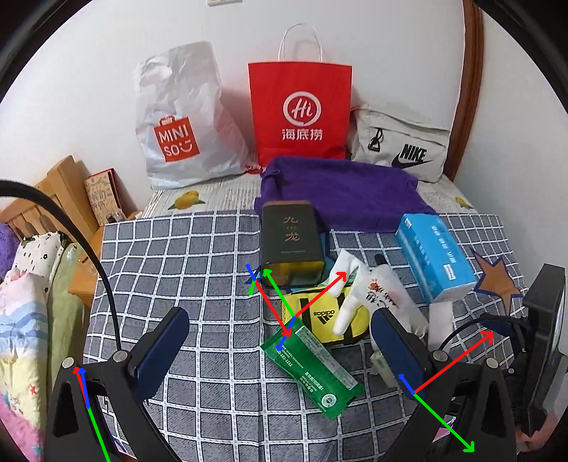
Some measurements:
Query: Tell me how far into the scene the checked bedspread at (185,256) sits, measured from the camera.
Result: 13.4 inches.
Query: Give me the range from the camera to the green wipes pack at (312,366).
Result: 8.6 inches.
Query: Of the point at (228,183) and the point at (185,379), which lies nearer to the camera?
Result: The point at (185,379).
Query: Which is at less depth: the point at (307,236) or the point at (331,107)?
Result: The point at (307,236).
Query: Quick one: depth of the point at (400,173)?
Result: 18.5 inches.
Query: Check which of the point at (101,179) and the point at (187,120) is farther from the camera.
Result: The point at (101,179).
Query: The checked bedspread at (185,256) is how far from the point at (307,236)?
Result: 8.1 inches.
